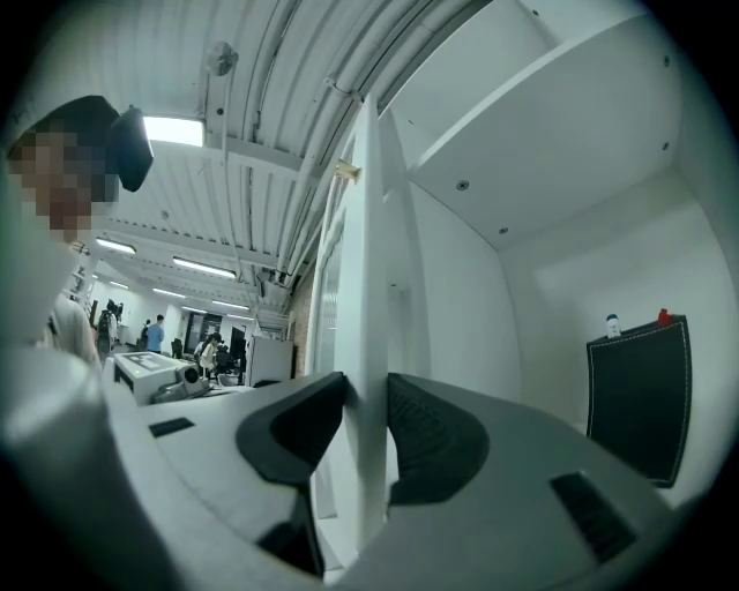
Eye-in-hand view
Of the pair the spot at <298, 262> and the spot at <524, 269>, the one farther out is the spot at <298, 262>.
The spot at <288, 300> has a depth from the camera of 13 ft.
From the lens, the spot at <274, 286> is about 11 ft away.
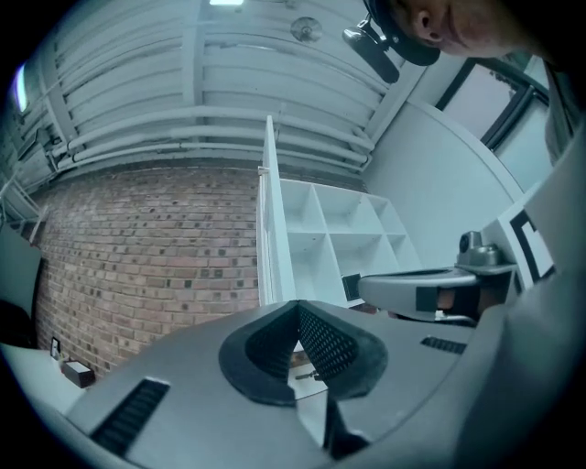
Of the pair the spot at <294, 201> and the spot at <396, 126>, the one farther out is the spot at <396, 126>.
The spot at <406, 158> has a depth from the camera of 3 ft.
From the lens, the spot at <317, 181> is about 4 ft away.
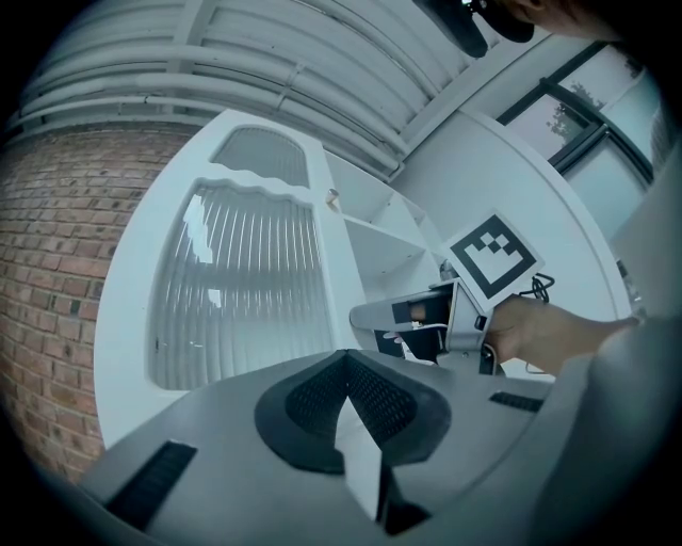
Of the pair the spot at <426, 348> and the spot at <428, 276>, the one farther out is the spot at <428, 276>.
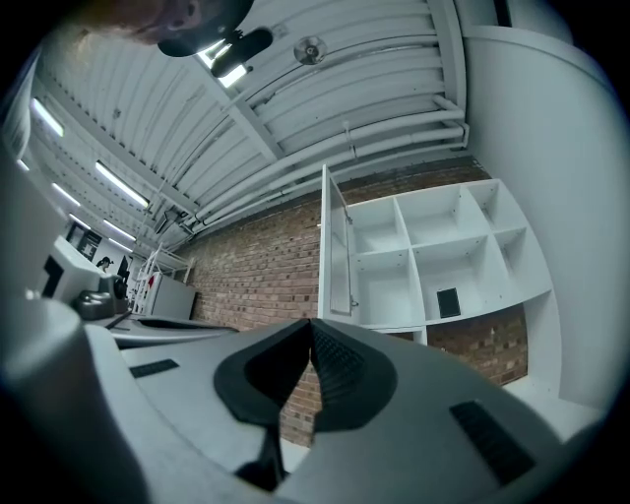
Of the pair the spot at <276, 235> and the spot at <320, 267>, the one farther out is the spot at <276, 235>.
